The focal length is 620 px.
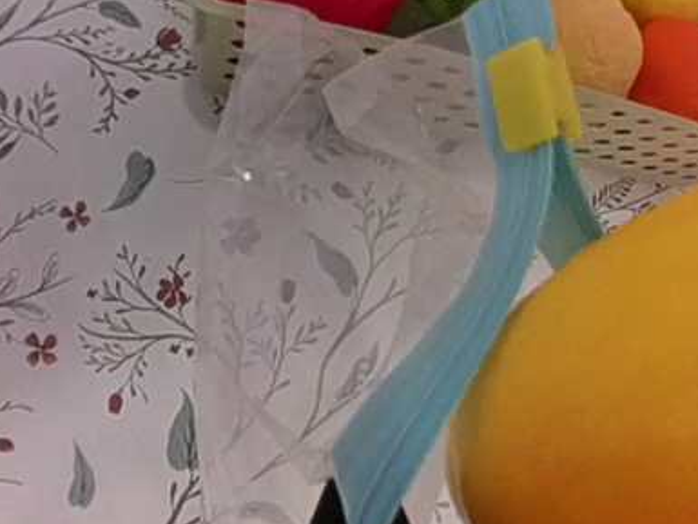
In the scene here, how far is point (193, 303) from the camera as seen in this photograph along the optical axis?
240mm

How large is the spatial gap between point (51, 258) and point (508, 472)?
8.32 inches

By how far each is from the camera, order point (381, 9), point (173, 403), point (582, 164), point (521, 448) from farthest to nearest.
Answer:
1. point (582, 164)
2. point (173, 403)
3. point (381, 9)
4. point (521, 448)

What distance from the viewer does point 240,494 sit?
0.758 feet

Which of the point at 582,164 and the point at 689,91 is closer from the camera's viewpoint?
the point at 689,91

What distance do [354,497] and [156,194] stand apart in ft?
0.624

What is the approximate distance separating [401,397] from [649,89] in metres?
0.241

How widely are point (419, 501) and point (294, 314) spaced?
9.8 cm

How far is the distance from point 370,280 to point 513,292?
0.163 m

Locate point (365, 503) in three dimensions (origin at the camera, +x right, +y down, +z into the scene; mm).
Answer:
(2, 32, 78)

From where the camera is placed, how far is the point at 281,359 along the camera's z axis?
0.239 metres

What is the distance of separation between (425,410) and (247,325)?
0.172m

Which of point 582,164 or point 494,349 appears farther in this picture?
point 582,164

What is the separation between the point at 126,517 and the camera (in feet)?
0.722

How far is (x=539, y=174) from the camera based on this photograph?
8.1 cm

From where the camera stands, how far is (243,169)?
0.808 feet

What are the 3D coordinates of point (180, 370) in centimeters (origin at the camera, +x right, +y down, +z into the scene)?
(-6.6, 4.3, 23.5)

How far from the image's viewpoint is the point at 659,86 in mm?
252

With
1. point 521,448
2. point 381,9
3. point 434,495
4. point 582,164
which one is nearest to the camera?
point 521,448

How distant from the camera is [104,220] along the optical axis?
235 millimetres

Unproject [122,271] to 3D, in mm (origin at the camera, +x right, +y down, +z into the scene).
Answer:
(-89, 5, 234)

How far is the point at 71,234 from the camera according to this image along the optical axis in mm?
230

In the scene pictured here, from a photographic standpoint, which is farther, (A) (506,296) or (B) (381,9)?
(B) (381,9)
